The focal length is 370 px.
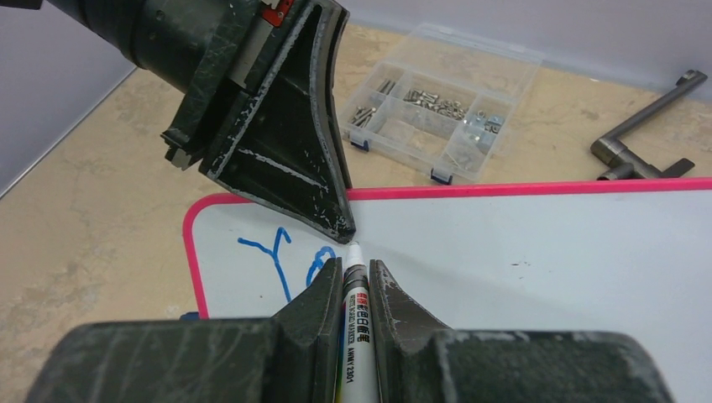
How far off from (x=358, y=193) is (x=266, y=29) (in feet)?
0.31

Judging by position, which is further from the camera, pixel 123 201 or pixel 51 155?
pixel 51 155

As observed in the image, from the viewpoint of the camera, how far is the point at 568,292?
207 mm

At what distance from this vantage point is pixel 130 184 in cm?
50.2

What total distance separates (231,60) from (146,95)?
0.55 meters

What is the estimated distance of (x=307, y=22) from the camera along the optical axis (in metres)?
0.15

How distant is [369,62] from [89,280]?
1.600ft

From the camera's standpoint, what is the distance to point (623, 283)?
0.20 metres

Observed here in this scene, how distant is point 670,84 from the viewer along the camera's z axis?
494 millimetres

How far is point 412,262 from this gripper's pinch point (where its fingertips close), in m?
0.07

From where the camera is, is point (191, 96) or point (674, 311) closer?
point (191, 96)

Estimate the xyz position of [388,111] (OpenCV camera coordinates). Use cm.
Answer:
(3.5, -13.1, 50.1)

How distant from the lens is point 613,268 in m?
0.20

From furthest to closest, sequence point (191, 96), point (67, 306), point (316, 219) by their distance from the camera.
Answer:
point (67, 306) → point (316, 219) → point (191, 96)

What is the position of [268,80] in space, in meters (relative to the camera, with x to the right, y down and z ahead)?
(-0.040, -0.054, 0.154)

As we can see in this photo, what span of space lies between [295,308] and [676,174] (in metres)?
0.51

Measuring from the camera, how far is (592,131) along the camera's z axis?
469 mm

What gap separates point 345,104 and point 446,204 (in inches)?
13.16

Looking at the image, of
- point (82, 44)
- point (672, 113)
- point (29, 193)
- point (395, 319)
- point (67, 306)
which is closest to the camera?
point (395, 319)

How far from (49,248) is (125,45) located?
1.468ft

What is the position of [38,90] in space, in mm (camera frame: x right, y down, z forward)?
(-505, -181, 560)

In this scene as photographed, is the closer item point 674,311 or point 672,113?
point 674,311

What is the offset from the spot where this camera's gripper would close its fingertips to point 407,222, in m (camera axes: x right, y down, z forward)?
(0.027, -0.017, 0.057)

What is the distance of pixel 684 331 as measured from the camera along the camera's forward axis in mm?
204

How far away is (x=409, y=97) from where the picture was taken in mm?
520

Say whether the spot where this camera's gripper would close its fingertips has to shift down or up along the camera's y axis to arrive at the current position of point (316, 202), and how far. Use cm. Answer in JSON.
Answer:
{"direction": "up", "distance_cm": 2.8}

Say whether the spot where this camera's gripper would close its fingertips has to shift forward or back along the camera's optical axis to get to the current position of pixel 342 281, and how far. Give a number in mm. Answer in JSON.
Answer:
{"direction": "back", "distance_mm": 24}
